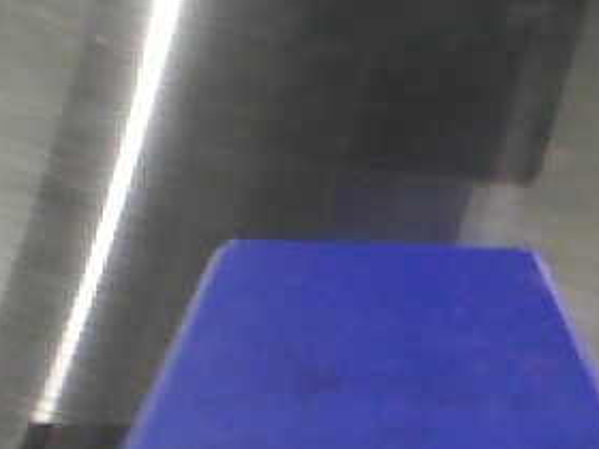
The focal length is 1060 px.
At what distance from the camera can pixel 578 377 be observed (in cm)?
9.4

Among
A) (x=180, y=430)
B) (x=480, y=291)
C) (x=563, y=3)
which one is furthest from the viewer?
(x=563, y=3)

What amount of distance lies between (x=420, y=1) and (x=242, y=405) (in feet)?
0.425

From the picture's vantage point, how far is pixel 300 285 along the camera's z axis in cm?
12.2

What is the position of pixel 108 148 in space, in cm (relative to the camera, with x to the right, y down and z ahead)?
(-3.8, -1.5, 21.4)

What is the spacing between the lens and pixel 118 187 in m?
0.214

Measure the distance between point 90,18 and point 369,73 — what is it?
0.184 feet

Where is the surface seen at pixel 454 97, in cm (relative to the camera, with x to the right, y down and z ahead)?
(3.0, -2.5, 20.5)

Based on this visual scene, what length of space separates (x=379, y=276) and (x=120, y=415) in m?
0.108

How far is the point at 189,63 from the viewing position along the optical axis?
0.211m

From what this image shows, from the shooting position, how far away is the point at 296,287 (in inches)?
4.76

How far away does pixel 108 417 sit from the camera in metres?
0.218

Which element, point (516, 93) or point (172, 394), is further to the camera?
point (516, 93)

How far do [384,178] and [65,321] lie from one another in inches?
2.74

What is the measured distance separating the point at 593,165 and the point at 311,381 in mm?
121

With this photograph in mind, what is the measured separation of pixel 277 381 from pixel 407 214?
0.113m

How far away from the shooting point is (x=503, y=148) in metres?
0.205

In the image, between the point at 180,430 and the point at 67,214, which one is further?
the point at 67,214

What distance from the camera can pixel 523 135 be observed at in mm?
204

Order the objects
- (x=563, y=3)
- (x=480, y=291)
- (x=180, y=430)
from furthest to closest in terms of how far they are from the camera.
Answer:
(x=563, y=3), (x=480, y=291), (x=180, y=430)

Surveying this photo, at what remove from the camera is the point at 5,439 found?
22.1 cm

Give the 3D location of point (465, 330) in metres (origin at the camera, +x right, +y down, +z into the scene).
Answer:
(0.017, 0.011, 0.110)
